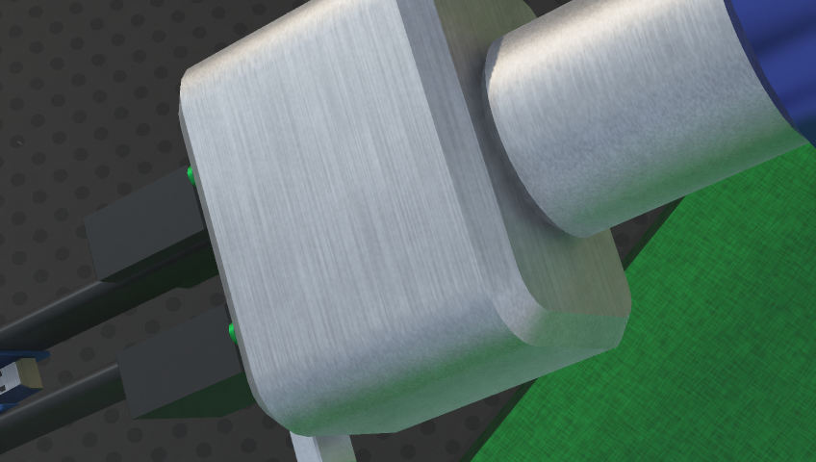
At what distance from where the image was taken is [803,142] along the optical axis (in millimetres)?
288

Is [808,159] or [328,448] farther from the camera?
[808,159]

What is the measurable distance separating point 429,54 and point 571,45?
0.026 meters

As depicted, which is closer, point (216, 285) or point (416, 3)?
point (416, 3)

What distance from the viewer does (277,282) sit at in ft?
1.013

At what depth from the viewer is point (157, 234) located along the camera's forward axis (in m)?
0.343

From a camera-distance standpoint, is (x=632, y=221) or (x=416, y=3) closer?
(x=416, y=3)

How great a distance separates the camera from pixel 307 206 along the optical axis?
306 millimetres

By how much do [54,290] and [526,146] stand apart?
0.332 m

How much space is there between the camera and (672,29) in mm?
279

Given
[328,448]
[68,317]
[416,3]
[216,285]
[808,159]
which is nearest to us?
[416,3]

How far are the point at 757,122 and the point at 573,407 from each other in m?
1.215

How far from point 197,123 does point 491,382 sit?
0.255 ft

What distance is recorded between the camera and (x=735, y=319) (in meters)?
1.510

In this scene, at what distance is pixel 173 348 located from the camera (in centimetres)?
33.8

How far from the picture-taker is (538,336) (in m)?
0.293

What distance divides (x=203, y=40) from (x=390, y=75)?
1.110ft

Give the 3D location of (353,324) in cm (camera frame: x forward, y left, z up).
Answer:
(29.9, 1.0, -1.7)

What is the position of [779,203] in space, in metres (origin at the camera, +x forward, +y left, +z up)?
(1.554, -0.358, 0.026)

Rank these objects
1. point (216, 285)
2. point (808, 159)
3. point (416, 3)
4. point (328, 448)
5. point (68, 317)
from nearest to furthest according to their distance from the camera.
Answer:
point (416, 3)
point (328, 448)
point (68, 317)
point (216, 285)
point (808, 159)

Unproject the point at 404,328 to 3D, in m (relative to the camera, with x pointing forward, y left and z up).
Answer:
(0.294, 0.001, -0.018)

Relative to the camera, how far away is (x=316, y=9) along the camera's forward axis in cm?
31.1

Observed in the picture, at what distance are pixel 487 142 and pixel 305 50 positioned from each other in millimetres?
41
